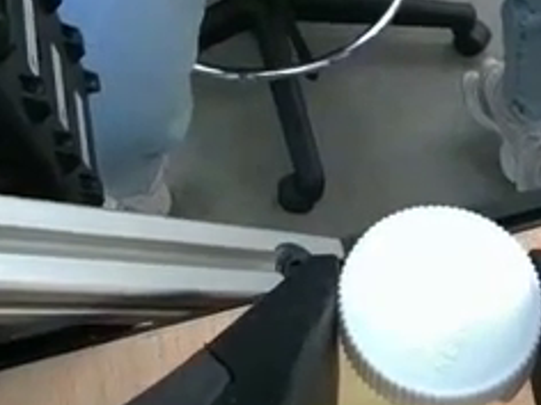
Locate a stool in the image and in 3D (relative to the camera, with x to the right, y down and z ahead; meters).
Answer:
[386,8], at (0.170, -0.284, 1.065)

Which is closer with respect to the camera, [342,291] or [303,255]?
[342,291]

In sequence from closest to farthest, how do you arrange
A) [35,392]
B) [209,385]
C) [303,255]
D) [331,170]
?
[209,385]
[35,392]
[303,255]
[331,170]

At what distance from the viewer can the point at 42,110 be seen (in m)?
0.301

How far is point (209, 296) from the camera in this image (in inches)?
6.71

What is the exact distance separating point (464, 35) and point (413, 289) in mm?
1057

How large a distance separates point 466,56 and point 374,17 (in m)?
0.160

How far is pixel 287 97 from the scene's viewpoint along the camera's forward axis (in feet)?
3.369

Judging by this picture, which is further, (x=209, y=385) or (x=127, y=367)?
(x=127, y=367)

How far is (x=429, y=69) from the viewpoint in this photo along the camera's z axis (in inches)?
43.47

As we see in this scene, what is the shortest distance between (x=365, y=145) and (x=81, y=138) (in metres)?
0.705

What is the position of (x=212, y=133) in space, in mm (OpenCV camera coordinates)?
(-80, -99, 1083)

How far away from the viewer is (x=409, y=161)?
104.6cm

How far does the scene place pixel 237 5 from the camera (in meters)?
1.061

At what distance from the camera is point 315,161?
1015 mm

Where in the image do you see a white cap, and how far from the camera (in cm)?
[434, 323], 9.1 cm

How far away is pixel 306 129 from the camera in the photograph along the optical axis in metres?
1.022

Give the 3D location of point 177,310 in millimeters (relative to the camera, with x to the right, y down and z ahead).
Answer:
(-20, 24, 170)

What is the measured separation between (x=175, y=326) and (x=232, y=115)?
37.26 inches
